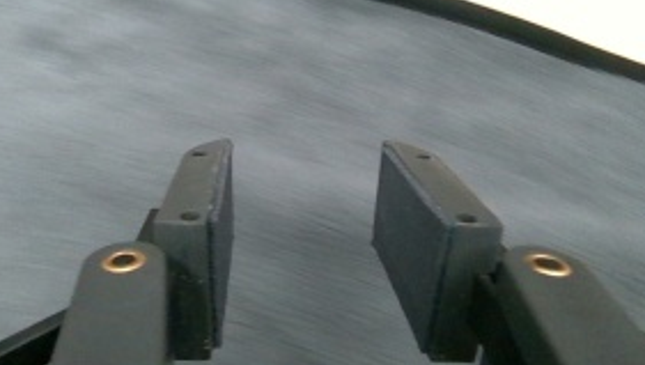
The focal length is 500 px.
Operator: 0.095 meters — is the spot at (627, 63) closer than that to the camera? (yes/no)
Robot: no
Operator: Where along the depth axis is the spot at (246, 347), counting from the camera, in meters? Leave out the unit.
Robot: 0.140
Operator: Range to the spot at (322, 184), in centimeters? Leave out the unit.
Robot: 17.3
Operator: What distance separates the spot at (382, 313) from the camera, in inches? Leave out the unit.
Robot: 5.9
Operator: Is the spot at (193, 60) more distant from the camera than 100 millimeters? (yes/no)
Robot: yes
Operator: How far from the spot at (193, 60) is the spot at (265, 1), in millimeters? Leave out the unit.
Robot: 48
